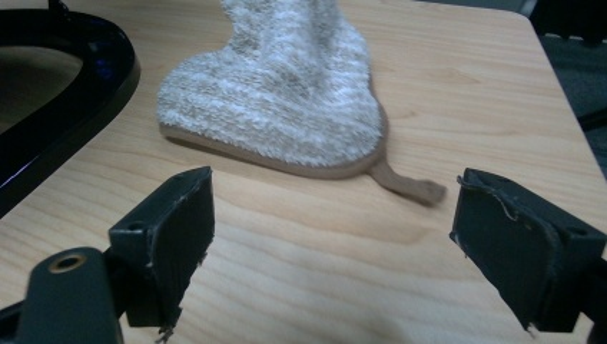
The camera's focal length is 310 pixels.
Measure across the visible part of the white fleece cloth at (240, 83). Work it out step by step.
Physical size: about 13.6 cm
Endpoints: (162, 83), (368, 83)
Apparent size = 368 - 162 = 206 px
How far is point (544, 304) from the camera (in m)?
0.064
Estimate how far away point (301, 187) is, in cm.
17.1
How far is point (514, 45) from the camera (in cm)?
30.0
